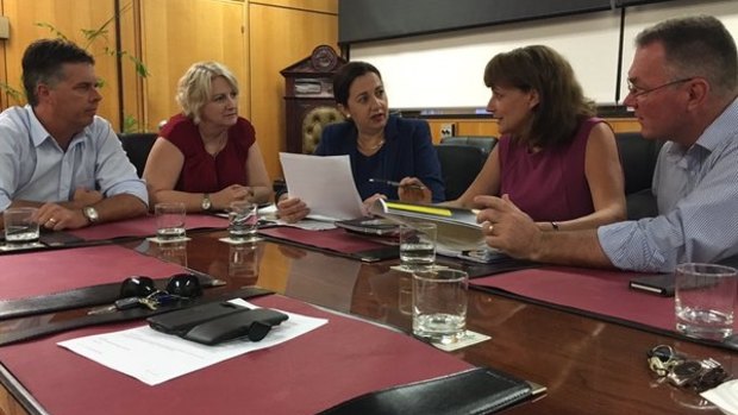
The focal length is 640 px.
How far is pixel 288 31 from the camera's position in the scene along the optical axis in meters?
6.02

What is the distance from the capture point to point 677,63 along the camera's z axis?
154 cm

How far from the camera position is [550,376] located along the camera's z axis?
0.78 m

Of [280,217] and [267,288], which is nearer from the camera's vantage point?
[267,288]

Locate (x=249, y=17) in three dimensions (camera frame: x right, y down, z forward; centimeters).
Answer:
(-108, -173, 578)

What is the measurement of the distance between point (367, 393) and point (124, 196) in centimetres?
168

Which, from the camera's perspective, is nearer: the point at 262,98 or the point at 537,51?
the point at 537,51

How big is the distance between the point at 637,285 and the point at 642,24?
3319mm

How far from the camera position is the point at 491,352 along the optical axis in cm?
86

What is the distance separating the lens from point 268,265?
1.42m

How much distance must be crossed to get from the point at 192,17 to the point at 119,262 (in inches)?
176

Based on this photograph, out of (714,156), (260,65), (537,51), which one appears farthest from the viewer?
(260,65)

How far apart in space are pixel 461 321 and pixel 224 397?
1.26ft

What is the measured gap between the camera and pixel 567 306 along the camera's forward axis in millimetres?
1075

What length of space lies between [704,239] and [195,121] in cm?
205

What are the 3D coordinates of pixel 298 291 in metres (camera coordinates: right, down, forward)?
(-0.13, 0.16, 1.17)

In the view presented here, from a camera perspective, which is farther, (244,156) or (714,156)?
(244,156)

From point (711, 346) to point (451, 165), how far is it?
198cm

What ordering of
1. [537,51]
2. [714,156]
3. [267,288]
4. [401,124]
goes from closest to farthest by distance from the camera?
[267,288] → [714,156] → [537,51] → [401,124]

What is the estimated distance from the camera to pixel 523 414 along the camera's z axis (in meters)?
0.68

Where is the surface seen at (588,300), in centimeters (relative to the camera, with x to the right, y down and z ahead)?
(39, 16, 112)

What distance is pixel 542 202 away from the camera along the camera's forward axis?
6.46 ft

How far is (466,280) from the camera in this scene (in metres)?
0.97
